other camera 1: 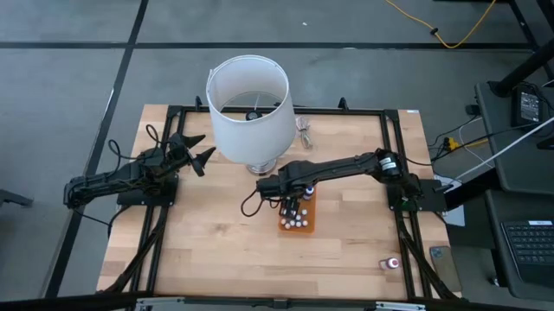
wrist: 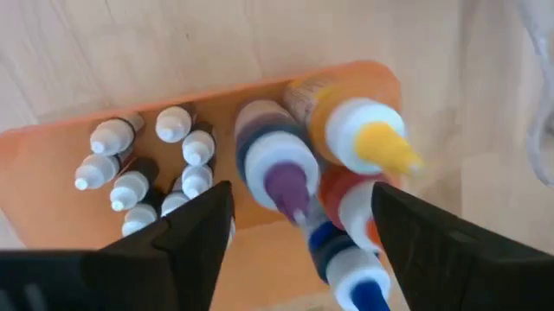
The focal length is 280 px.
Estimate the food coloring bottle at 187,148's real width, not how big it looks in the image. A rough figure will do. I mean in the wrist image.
2 centimeters
